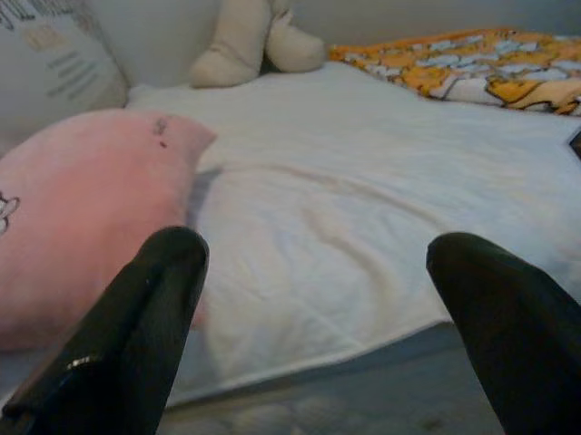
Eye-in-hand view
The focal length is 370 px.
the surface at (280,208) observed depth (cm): 51.6
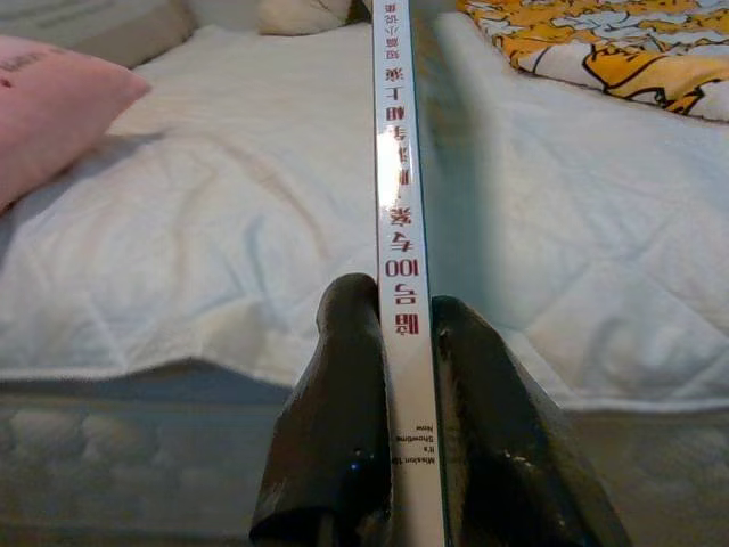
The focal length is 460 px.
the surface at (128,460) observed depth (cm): 43.6
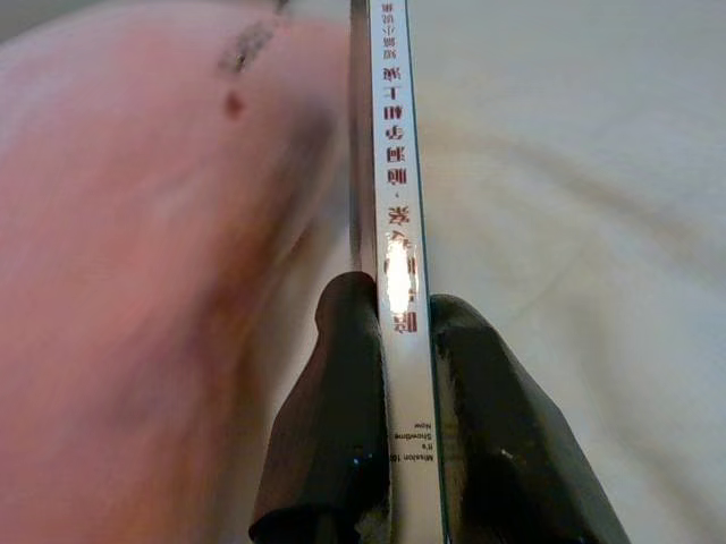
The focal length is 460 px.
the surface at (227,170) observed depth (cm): 18.9
